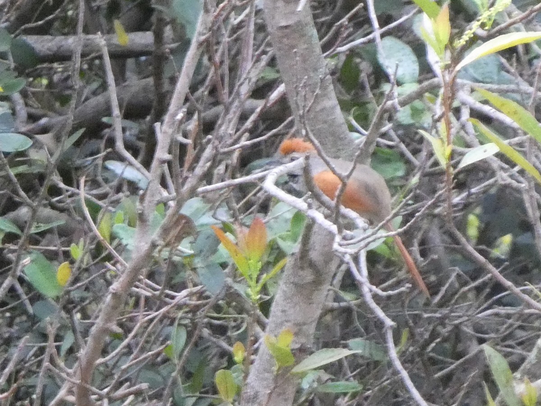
In the real world, the longest dimension of the green leaf at (x=322, y=359) is about 5cm.
The maximum extent of the yellow leaf at (x=232, y=251) is roughly 4cm.
The estimated width of the oval green leaf at (x=398, y=60) is 3cm.
Comparing the green leaf at (x=322, y=359) and the oval green leaf at (x=398, y=60), the more distant object is the oval green leaf.
